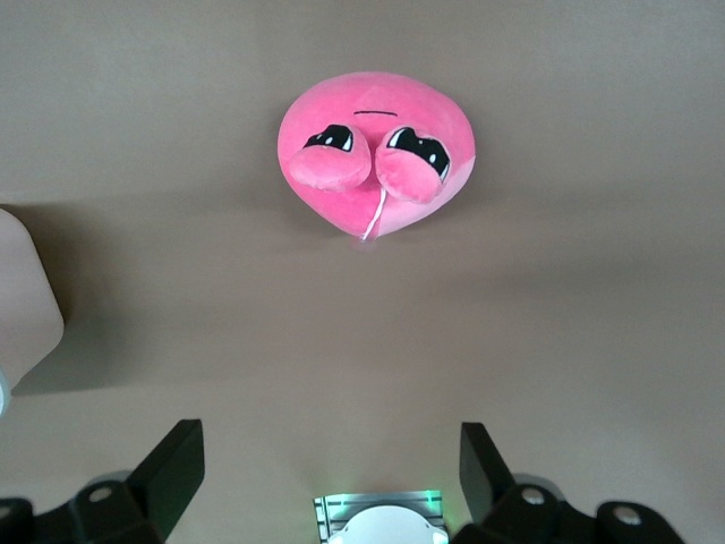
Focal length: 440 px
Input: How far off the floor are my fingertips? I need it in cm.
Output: 37.1
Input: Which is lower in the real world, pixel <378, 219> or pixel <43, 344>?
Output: pixel <43, 344>
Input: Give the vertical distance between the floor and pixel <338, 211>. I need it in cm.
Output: 13.0
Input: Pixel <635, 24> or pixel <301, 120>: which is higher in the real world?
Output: pixel <301, 120>
